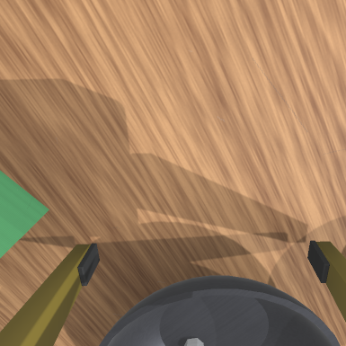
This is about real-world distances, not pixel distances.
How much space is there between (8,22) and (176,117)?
0.067 meters

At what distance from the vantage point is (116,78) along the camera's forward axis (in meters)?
0.113

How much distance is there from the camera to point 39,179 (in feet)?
0.430

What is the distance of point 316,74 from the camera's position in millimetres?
106

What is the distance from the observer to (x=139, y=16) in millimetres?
105

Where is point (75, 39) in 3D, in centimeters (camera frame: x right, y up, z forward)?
(-3.5, 4.8, 11.0)

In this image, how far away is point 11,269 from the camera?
0.150m

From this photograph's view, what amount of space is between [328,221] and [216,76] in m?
0.084

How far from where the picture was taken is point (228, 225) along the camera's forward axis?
0.132 metres

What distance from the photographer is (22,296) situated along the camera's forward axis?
0.512ft

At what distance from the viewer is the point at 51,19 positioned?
108mm

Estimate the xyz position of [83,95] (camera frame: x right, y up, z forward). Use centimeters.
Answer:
(-3.4, 3.0, 11.7)

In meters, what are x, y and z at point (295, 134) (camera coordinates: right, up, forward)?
(0.051, 0.016, 0.115)

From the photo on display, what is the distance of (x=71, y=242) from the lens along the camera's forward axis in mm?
142
